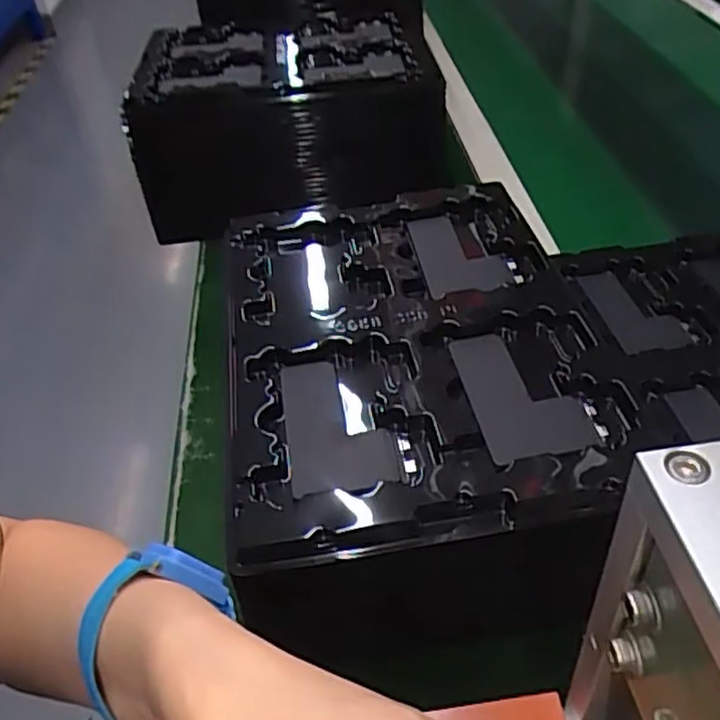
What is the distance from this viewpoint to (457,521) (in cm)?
32.5

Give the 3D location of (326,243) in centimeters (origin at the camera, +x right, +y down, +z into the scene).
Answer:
(-2.5, -8.7, 52.7)

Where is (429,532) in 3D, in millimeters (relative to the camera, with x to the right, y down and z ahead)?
(32, 79, 321)

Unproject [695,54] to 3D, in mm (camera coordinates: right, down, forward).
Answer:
(509, -464, 1068)

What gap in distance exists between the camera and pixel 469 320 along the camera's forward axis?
0.419 m

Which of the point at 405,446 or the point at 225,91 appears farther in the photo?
the point at 225,91

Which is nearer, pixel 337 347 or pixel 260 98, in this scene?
pixel 337 347

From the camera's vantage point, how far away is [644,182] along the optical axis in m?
1.636

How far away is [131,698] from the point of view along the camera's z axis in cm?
25.6

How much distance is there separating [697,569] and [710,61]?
1.095 metres

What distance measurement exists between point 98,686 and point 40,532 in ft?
0.376

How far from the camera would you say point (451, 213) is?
518 mm

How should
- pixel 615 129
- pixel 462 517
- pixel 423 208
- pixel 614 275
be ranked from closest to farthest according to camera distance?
pixel 462 517 < pixel 423 208 < pixel 614 275 < pixel 615 129

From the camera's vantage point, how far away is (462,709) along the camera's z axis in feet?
0.837

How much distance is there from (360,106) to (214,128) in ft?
0.481

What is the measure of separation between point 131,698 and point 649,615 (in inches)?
7.28

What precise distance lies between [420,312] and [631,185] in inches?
55.65

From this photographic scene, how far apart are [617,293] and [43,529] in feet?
1.462

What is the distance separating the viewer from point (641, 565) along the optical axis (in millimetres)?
180

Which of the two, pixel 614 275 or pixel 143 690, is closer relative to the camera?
pixel 143 690

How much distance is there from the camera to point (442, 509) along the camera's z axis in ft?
1.065

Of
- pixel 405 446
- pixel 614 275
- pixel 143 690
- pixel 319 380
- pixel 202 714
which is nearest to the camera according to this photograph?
pixel 202 714

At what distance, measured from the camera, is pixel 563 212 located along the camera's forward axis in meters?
1.799
